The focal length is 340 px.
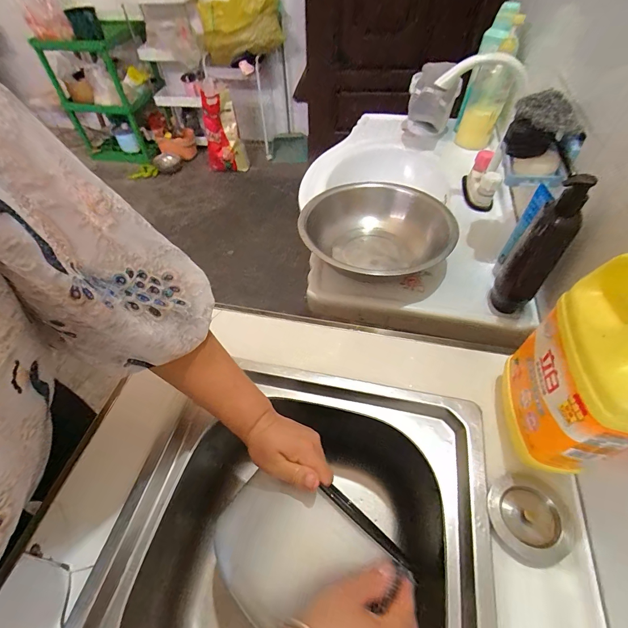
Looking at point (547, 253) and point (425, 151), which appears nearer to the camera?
point (547, 253)

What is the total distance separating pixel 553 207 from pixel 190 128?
8.321 ft

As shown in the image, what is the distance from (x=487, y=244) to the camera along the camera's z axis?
676 mm

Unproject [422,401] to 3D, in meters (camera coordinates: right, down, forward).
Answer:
(0.145, 0.119, 0.444)

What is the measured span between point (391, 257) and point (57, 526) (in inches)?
25.18

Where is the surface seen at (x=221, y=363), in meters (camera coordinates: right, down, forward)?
(-0.103, 0.057, 0.368)

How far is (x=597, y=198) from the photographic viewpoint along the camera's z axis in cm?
48.4

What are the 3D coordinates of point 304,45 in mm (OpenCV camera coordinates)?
(-57, -1480, 1976)

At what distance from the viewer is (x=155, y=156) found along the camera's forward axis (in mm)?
2389

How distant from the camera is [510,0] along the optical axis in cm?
63.5

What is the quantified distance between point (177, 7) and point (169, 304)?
2.321m

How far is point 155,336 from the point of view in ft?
0.972

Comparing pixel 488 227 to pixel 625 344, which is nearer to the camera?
pixel 625 344

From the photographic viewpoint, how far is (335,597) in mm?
276

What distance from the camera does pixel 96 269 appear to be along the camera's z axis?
0.860ft

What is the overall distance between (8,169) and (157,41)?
2.455 metres

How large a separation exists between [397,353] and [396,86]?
5.855 feet

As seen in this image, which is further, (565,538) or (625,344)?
(565,538)

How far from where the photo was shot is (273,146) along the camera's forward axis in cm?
256.7

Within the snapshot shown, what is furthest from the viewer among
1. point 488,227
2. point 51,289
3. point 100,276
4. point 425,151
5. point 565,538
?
point 425,151

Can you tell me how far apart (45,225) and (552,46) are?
852 mm

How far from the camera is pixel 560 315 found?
0.344 meters

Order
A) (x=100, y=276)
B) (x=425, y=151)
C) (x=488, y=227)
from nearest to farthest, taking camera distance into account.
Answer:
(x=100, y=276), (x=488, y=227), (x=425, y=151)
